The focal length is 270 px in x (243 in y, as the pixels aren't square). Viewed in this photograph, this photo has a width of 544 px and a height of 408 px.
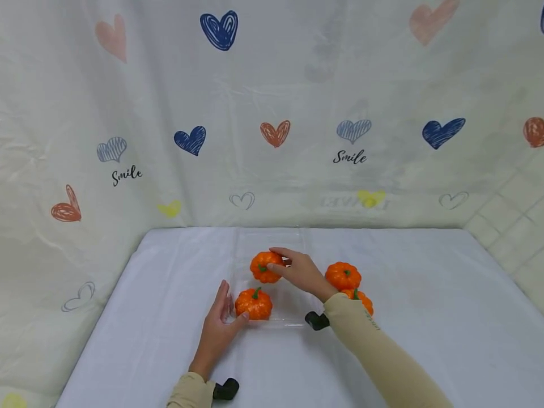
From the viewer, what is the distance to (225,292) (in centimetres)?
59.0

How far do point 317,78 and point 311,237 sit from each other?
0.477 meters

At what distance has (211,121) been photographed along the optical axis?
25.18 inches

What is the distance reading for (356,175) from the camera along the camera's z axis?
2.536 feet

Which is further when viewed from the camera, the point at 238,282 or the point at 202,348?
the point at 238,282

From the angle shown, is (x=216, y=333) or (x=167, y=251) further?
(x=167, y=251)

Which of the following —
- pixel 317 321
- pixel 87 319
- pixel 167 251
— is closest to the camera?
pixel 317 321

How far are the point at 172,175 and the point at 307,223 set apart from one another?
1.515 ft

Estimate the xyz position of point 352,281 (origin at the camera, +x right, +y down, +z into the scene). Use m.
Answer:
(0.189, 0.203, 0.641)

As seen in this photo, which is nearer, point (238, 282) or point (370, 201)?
point (238, 282)

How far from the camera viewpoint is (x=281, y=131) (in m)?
0.675

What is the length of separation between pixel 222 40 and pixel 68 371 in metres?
0.852

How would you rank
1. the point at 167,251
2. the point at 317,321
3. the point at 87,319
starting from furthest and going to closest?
the point at 167,251, the point at 87,319, the point at 317,321

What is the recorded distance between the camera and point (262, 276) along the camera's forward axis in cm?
60.8

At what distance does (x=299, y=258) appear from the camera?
0.563 m

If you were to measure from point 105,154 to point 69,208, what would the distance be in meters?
0.189

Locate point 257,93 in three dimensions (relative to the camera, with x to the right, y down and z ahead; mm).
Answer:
(-34, -282, 610)

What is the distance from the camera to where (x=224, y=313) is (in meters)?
0.570

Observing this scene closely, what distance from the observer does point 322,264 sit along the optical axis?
2.472 feet

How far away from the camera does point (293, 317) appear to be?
617 mm

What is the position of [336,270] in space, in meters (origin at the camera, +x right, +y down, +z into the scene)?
(0.159, 0.182, 0.672)

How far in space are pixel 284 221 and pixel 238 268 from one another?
25.4 centimetres

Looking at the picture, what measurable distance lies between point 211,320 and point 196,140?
0.469 meters
